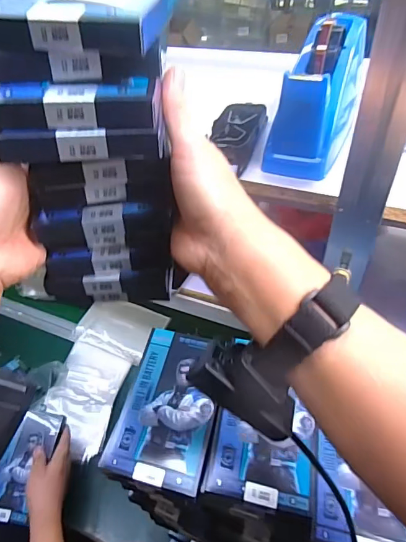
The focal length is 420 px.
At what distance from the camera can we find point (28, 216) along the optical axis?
0.294 meters

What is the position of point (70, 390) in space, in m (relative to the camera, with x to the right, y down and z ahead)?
(-0.260, 0.232, 0.817)

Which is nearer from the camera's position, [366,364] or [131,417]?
[366,364]

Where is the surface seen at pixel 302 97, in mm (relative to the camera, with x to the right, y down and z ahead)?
(95, -169, 417)

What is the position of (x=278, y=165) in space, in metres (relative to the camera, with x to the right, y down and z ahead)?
(0.079, -0.115, 0.464)

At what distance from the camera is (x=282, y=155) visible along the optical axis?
0.458 m

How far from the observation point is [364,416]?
23.6 centimetres

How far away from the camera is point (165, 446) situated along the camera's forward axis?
1.388 ft

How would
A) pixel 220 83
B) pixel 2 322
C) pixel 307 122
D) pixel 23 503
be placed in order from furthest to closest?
pixel 2 322
pixel 23 503
pixel 220 83
pixel 307 122

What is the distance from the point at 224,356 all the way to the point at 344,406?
75 millimetres

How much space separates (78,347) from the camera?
0.873 m

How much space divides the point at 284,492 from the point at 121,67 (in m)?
0.373

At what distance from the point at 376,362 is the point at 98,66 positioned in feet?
0.729

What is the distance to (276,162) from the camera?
464 mm

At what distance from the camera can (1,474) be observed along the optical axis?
659 millimetres

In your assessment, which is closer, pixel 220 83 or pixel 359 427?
pixel 359 427

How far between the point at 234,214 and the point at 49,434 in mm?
590

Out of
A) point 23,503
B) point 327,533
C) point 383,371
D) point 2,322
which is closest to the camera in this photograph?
point 383,371

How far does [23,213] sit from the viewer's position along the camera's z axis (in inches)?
11.16

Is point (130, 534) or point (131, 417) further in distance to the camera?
point (130, 534)

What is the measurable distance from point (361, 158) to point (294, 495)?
298mm

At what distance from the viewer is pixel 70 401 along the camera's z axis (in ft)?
2.637

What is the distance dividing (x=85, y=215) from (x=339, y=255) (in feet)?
0.860
